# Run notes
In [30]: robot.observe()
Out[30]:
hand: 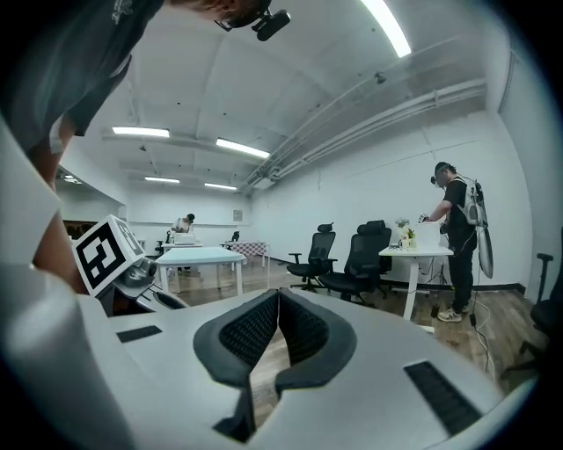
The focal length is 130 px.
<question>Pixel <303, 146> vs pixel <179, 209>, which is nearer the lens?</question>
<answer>Pixel <303, 146>, it seems.</answer>
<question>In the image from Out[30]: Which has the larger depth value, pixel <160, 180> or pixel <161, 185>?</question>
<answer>Looks like pixel <161, 185>.</answer>
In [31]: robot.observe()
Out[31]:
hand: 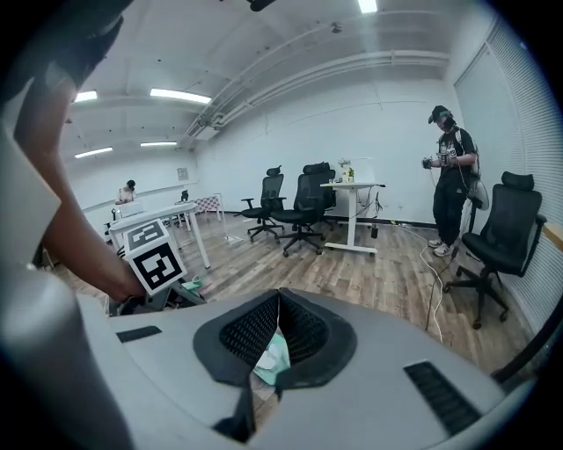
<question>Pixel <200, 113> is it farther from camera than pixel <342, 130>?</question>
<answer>yes</answer>
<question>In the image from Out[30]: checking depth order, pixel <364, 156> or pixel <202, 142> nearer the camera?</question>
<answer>The nearer one is pixel <364, 156>.</answer>
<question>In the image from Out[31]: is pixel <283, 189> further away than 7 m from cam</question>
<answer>no</answer>
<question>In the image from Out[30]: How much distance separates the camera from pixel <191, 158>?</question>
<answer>Pixel <191, 158> sits about 3.58 m away.</answer>
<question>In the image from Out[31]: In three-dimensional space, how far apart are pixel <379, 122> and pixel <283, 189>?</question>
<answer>Around 2.37 m, point to point.</answer>
